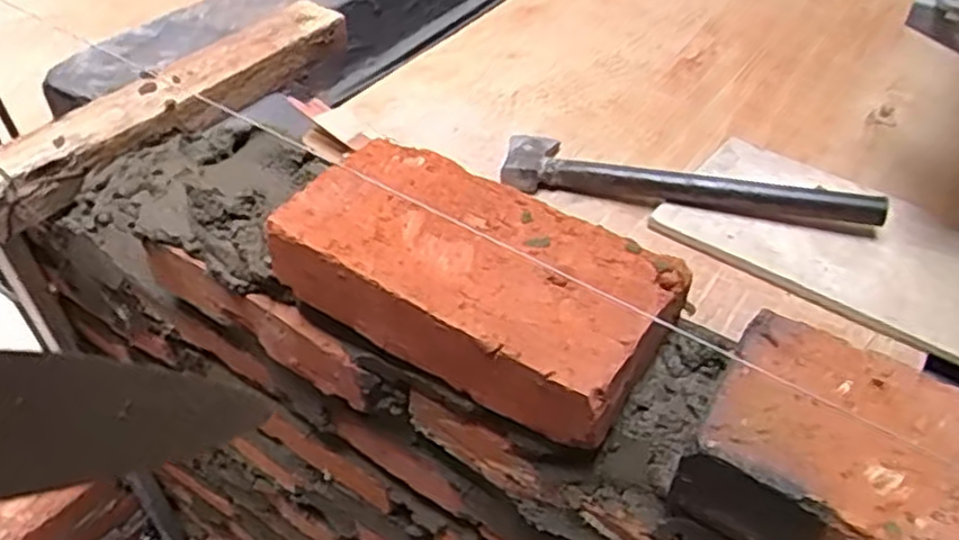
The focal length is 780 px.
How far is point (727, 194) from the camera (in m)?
0.587
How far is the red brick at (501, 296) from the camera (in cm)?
40.2
